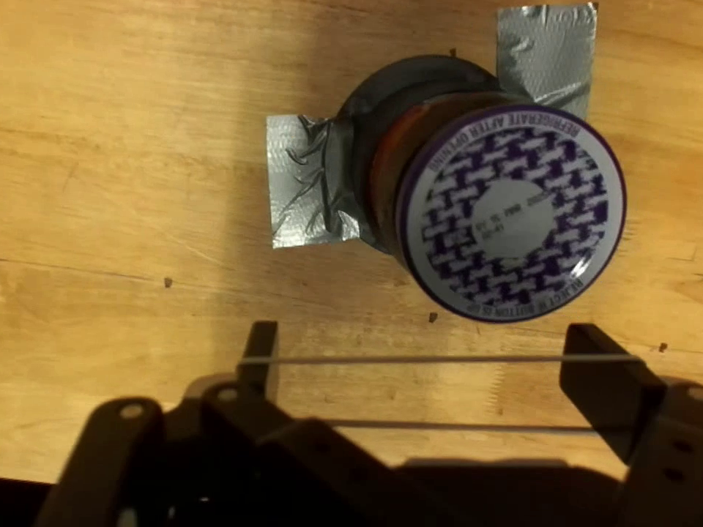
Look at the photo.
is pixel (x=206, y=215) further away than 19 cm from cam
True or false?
True
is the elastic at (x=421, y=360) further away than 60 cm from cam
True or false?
False
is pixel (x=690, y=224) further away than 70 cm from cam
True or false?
False
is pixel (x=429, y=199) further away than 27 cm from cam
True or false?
False
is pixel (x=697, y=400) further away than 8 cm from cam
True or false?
True
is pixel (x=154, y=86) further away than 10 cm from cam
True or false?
True
